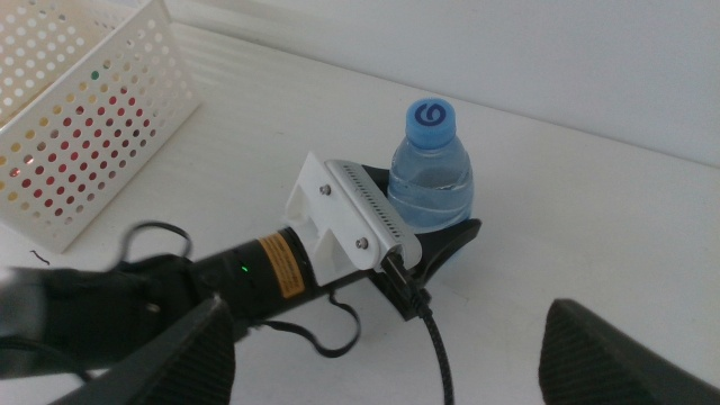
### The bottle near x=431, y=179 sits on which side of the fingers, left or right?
Right

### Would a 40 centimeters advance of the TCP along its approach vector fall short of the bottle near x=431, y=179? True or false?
False

